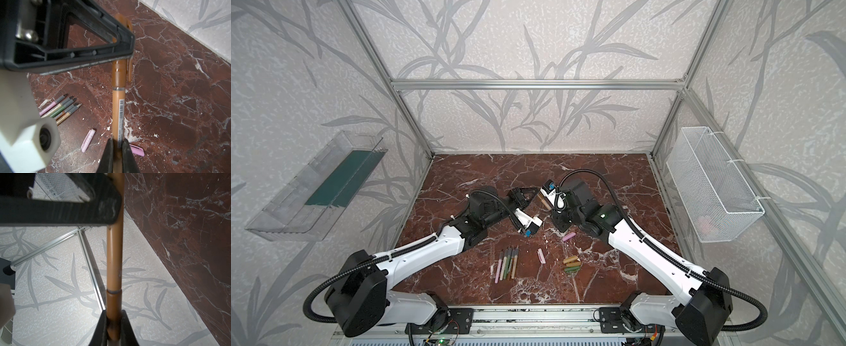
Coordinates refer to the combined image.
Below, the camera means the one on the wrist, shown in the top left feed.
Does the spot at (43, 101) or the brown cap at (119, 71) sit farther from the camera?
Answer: spot at (43, 101)
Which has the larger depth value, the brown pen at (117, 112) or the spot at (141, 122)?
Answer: spot at (141, 122)
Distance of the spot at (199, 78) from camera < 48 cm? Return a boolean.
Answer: True
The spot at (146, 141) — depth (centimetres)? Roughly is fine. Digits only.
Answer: 28
